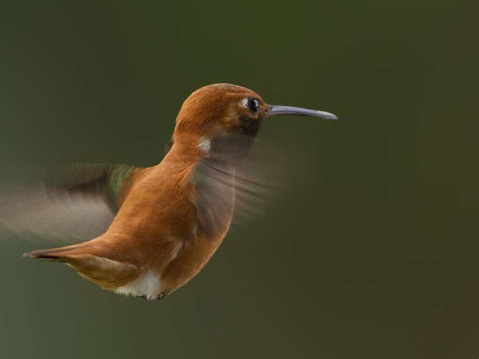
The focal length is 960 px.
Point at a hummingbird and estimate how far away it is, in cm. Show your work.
Position in the image: (164, 197)
Edges: (77, 270), (284, 106)
Span in pixels = sqrt((284 - 77)^2 + (270 - 106)^2) = 264 px
Physical span: about 5.9 cm
Distance = focal length * physical span / span in pixels = 960 * 5.9 / 264 = 21.5 cm
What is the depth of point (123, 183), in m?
0.231
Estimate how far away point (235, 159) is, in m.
0.211
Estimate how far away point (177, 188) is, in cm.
21.4
